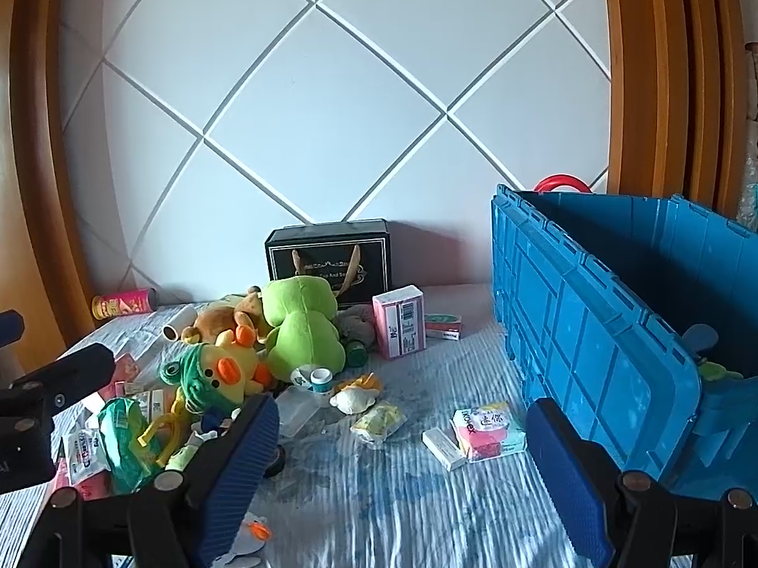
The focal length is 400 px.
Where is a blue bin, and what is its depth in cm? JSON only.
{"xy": [598, 282], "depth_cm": 31.0}
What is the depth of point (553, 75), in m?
0.85
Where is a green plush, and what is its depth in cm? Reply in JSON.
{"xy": [300, 305], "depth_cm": 68.6}
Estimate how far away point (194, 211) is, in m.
0.92
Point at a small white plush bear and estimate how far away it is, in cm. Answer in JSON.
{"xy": [354, 399], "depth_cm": 57.5}
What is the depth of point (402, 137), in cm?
89.8
